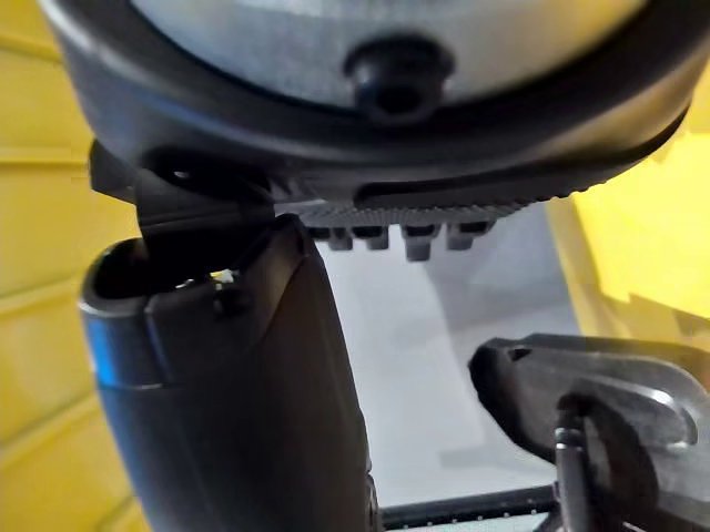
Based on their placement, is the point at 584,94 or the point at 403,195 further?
the point at 403,195

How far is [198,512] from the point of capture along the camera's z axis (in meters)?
0.061

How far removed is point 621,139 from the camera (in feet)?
0.200

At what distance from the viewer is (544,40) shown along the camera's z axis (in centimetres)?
4.7

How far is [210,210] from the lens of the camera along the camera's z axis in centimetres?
6.3

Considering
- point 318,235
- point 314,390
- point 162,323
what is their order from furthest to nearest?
point 318,235, point 314,390, point 162,323

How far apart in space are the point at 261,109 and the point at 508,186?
5.0cm

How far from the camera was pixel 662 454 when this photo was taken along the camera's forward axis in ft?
0.587

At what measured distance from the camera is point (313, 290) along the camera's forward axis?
0.249 ft

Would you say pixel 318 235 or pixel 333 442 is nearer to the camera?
pixel 333 442

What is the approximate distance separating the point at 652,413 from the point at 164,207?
8.83 inches

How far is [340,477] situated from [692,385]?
177 mm

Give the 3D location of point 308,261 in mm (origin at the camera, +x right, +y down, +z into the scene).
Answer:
(-12, -2, 77)

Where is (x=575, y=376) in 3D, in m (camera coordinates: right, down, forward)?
(0.117, 0.058, 0.185)

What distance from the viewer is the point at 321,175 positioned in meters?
0.063

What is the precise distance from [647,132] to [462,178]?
3.4 centimetres

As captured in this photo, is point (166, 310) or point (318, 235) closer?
point (166, 310)

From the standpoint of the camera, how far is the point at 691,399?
0.155 meters

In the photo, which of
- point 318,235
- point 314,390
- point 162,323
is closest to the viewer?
point 162,323

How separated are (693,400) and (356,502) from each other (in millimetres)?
173

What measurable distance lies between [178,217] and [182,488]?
0.048m

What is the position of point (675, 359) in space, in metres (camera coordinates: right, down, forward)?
(0.151, 0.043, 0.160)

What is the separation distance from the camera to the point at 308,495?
7.1cm
